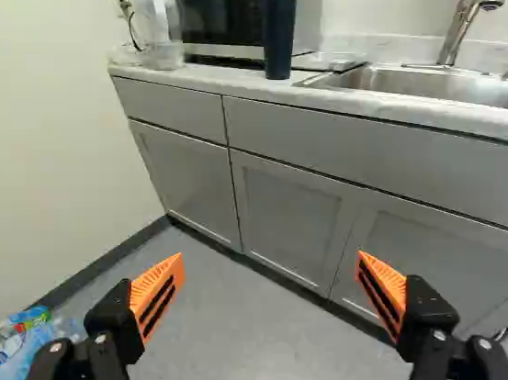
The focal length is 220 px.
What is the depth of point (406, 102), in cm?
42.0
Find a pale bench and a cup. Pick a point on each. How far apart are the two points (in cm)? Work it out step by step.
Pale bench: pixel (220, 80), depth ≈ 61.6 cm
Cup: pixel (279, 39), depth ≈ 54.5 cm
Gap in the image plane ≈ 17.7 cm
Depth gap = 61.6 − 54.5 = 7.1 cm
Straight-line distance = √(gap in the image plane² + depth gap²) = √(17.7² + 7.1²) = 19.1 cm
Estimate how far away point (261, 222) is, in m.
0.854
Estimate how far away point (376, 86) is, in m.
0.803
